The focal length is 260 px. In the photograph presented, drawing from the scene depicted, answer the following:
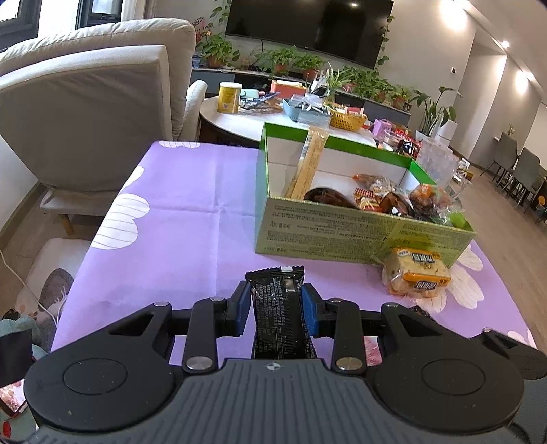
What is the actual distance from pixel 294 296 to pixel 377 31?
2.97m

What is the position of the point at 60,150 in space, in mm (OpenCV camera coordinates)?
(-586, -215, 499)

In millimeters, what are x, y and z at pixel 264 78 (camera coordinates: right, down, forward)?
(-85, -1370, 2055)

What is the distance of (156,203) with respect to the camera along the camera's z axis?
27.7 centimetres

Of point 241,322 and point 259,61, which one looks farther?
point 259,61

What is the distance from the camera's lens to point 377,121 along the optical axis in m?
2.32

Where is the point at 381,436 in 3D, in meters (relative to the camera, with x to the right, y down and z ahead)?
(0.021, 0.041, 0.035)

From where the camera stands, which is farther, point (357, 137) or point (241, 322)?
point (357, 137)

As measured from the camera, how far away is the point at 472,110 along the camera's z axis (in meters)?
2.88

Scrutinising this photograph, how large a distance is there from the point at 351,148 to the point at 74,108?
0.58m

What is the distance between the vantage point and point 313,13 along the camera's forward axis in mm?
1774

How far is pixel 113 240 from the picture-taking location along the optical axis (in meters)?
0.22

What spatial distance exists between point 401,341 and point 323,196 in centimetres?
18.9

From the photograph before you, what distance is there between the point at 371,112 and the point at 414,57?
3.227 feet

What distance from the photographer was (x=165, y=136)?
570mm

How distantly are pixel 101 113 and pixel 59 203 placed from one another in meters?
0.48

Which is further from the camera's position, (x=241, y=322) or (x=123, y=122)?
(x=123, y=122)

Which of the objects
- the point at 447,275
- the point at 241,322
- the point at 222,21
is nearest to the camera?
the point at 241,322

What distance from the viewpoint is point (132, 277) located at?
0.20 m

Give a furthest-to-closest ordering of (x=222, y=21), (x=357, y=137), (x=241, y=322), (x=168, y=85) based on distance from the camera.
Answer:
(x=222, y=21)
(x=357, y=137)
(x=168, y=85)
(x=241, y=322)

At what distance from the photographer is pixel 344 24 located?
1.87 metres

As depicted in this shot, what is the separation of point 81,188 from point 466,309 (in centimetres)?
102.8

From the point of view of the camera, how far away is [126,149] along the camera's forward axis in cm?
56.1
